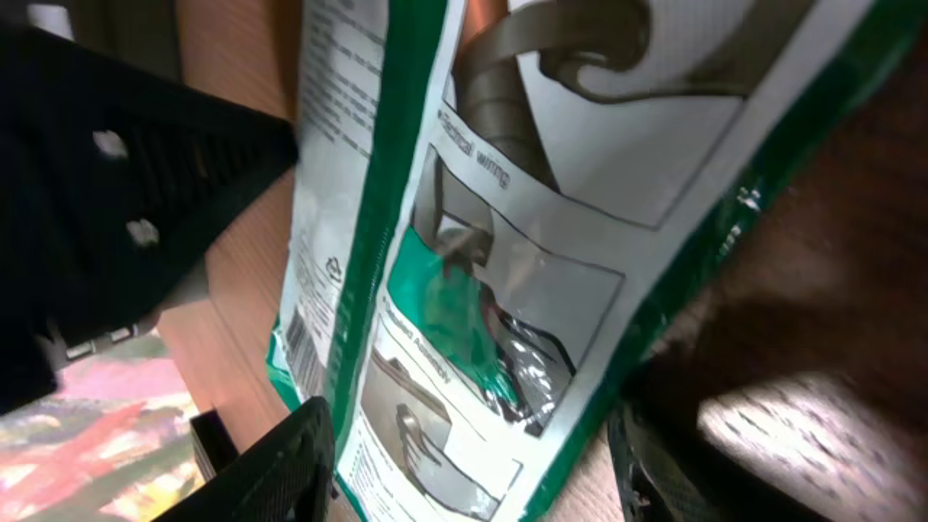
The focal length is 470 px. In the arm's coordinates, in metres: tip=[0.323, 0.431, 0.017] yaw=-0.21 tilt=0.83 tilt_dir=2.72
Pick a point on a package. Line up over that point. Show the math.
Package: at (556, 145)
Spot straight below the gripper: (481, 418)
Error right in the image ~ 0.017 m
Error up in the image ~ 0.056 m
Image right, in the arm's axes = (cos(yaw), sin(yaw)) = (cos(-0.21), sin(-0.21)) = (0.978, -0.208)
Image up, in the arm's axes = (-sin(yaw), cos(yaw)) = (0.208, 0.978)
Move = error right * image right + error up * image up = 0.017 * (0.978, -0.208) + 0.056 * (0.208, 0.978) = (0.028, 0.051) m
Target = tip + move = (0.323, 0.431) + (0.028, 0.051) = (0.351, 0.482) m
Distance to move = sqrt(0.028**2 + 0.051**2) = 0.058 m
Already lined up (within 0.02 m)? 0.058 >= 0.02, so no
